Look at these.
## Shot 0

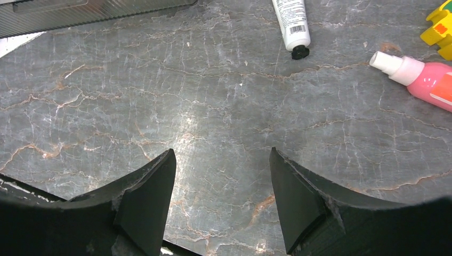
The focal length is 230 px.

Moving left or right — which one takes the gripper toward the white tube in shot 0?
right

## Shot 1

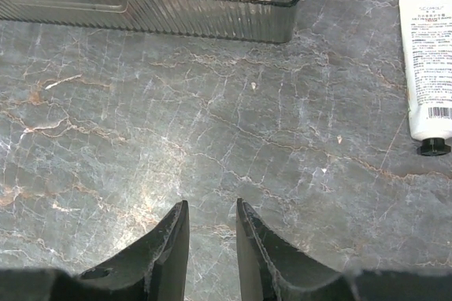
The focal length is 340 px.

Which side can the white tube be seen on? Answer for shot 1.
right

